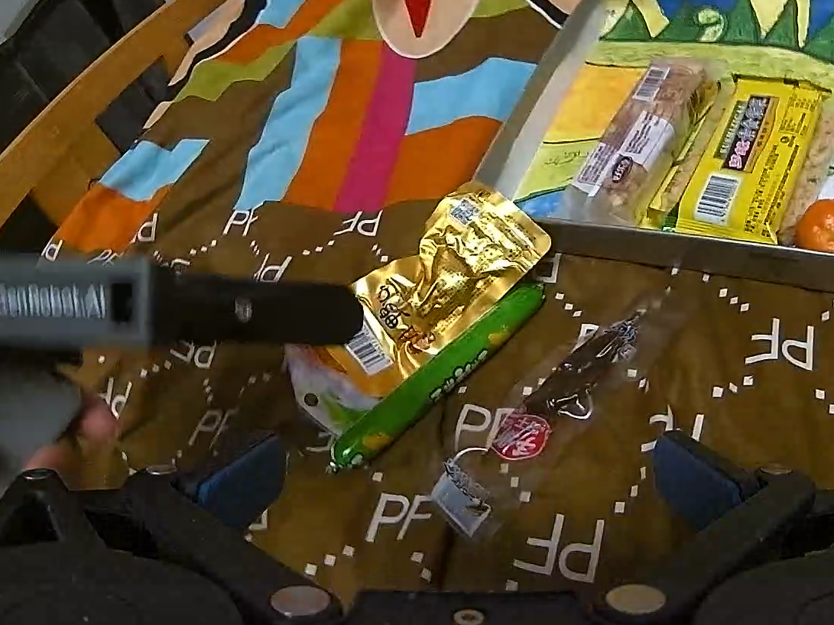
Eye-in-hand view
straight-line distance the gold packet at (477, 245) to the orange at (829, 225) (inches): 7.0
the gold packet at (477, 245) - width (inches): 2.1
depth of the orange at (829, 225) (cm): 21.5
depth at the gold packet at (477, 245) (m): 0.304
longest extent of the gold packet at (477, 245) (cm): 13.0
